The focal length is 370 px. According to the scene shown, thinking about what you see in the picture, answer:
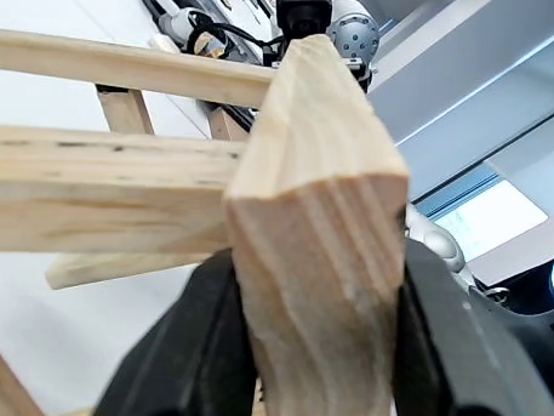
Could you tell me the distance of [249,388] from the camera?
0.07 metres

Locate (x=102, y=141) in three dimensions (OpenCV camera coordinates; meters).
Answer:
(-0.043, -0.016, 0.096)

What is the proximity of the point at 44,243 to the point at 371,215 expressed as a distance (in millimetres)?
75

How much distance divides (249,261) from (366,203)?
23 mm

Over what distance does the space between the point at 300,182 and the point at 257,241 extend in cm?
1.3

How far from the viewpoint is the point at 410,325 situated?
6.0cm

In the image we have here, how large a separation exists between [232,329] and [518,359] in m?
0.05

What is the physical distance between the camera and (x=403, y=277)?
0.07 m

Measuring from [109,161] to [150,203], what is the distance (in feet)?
0.05

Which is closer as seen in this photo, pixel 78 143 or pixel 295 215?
pixel 295 215

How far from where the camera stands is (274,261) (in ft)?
0.21

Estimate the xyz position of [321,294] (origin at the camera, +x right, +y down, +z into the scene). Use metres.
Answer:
(0.008, 0.016, 0.065)

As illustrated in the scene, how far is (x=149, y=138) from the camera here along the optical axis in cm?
9.9

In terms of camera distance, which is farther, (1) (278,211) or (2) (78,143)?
(2) (78,143)

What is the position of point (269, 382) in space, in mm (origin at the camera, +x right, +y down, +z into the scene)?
(-1, 35, 72)

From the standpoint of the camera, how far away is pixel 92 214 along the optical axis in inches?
3.33

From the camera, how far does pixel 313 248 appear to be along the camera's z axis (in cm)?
6.3

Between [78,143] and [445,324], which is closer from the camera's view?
[445,324]

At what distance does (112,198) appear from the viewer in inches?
3.27

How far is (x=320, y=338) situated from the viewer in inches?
2.68
